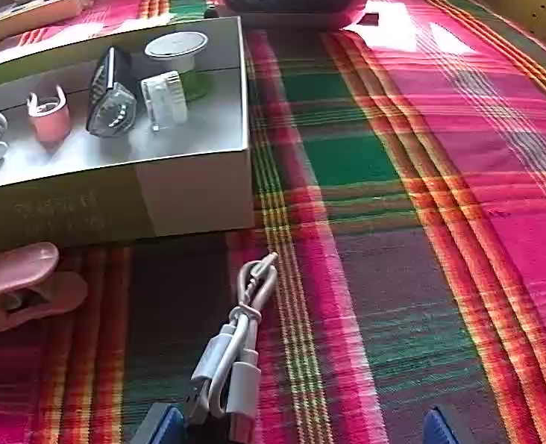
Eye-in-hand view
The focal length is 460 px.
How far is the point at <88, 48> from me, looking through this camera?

The estimated depth of the point at <88, 48> from the camera is 25.2 cm.

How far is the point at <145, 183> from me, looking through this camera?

The estimated depth of the point at <145, 183> from the camera is 15.2 cm.

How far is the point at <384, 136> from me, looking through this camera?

The estimated depth of the point at <384, 136> from the camera is 21.9 cm.

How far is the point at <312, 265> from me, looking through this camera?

The estimated depth of the point at <312, 265> from the camera is 16.1 cm.

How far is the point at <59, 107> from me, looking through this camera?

The estimated depth of the point at <59, 107> from the camera is 22.3 cm.

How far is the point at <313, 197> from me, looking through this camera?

The estimated depth of the point at <313, 197> from the camera is 18.6 cm.

